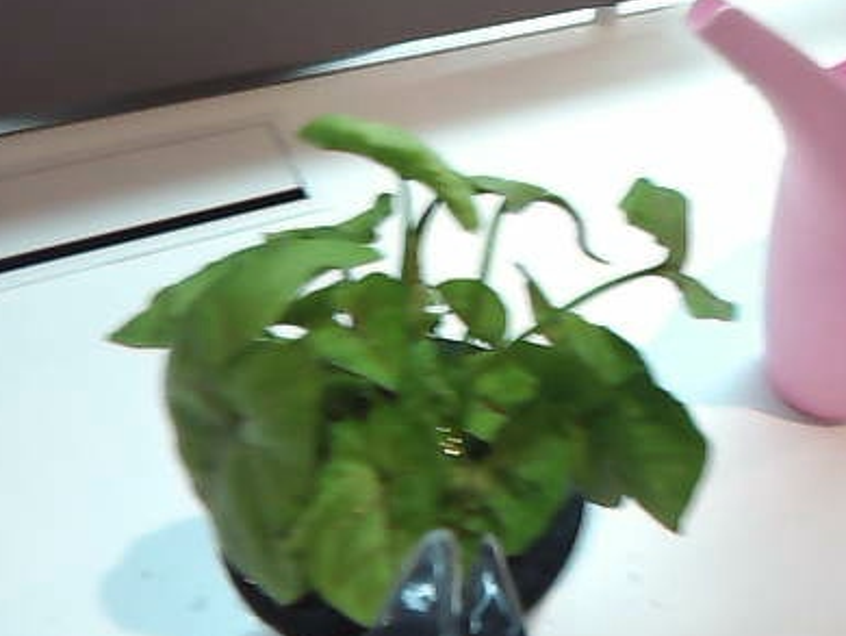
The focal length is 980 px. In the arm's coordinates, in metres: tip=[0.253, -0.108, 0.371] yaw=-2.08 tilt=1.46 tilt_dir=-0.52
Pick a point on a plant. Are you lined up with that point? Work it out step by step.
Plant: pixel (359, 409)
Going straight down, the gripper lands: below the picture
Offset right in the picture ≈ -0.042 m
Offset up in the picture ≈ 0.138 m
Picture right, in the arm's axes = (cos(yaw), sin(yaw)) = (cos(-2.08), sin(-2.08)) = (-0.487, -0.873)
Picture up, in the arm's axes = (-sin(yaw), cos(yaw)) = (0.873, -0.487)
Move = offset right × picture right + offset up × picture up = -0.042 × (-0.487, -0.873) + 0.138 × (0.873, -0.487) = (0.141, -0.031) m
Goal = tip + move = (0.253, -0.108) + (0.141, -0.031) = (0.394, -0.139) m
Distance to move = √(0.141² + (-0.031)²) = 0.144 m
Lined up (within 0.02 m)? 0.144 ≥ 0.02, so no
